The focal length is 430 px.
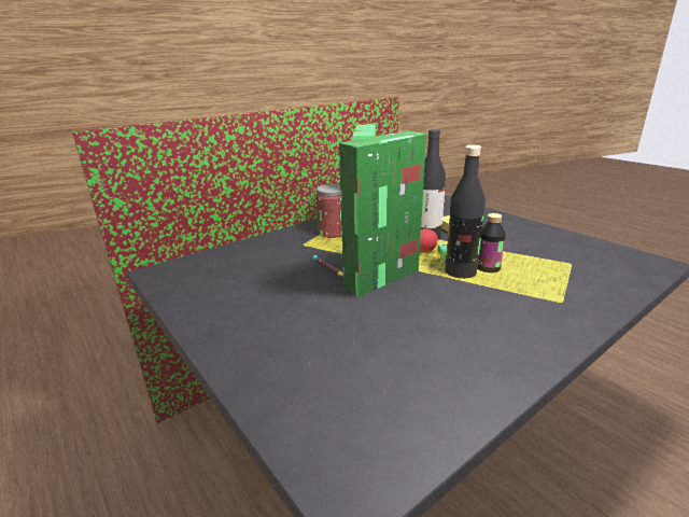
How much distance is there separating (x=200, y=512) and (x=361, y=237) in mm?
901

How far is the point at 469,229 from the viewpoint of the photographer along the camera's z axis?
3.156 feet

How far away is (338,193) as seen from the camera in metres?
1.209

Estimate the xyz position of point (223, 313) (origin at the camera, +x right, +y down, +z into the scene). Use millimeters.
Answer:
(-255, 117, 903)

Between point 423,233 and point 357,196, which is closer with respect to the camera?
point 357,196

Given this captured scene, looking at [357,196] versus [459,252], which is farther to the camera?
[459,252]

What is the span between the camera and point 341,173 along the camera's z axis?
87.0cm

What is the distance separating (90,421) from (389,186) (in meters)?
1.340

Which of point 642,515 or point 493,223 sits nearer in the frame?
point 493,223

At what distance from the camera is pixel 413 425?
0.619 metres

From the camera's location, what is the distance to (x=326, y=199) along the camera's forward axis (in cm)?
120.7

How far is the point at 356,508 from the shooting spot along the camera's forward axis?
509mm

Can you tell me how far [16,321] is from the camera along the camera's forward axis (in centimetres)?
207.1

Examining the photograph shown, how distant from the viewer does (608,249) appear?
1.143m

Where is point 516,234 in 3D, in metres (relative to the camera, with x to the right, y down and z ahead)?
(0.502, -0.071, 1.252)

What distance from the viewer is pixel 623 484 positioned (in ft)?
4.001

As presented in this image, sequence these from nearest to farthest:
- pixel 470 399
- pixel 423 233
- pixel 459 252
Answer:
pixel 470 399
pixel 459 252
pixel 423 233

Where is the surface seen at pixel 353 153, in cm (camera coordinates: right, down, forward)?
(1.8, -20.1, 82.2)

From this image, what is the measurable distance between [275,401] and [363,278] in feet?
1.172

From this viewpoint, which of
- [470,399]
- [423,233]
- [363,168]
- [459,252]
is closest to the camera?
[470,399]

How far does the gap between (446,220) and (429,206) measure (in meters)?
0.118

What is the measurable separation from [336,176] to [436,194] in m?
0.533

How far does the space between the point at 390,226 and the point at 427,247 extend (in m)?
0.223
